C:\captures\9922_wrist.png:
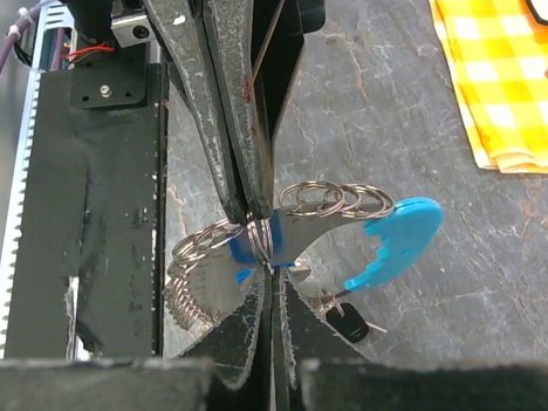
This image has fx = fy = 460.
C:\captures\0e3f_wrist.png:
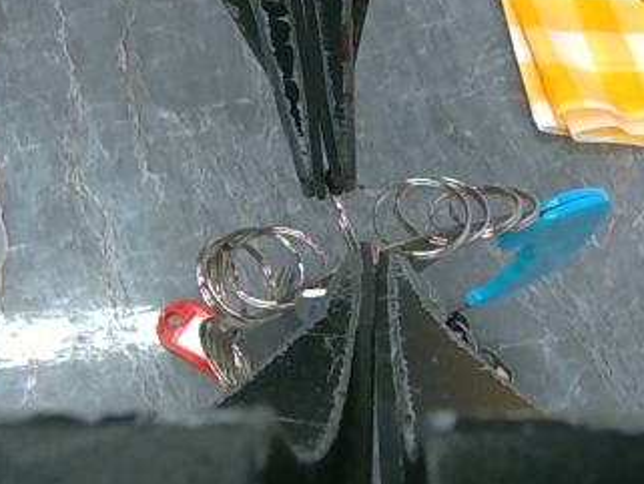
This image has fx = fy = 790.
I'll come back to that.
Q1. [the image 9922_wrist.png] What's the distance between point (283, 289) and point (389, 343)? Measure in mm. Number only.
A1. 235

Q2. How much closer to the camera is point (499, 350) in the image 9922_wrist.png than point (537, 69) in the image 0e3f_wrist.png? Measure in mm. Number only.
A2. 67

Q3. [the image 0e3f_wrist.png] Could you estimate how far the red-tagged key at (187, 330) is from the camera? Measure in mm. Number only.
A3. 325

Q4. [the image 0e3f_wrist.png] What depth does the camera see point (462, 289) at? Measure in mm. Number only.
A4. 351

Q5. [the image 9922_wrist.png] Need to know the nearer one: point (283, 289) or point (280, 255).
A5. point (283, 289)

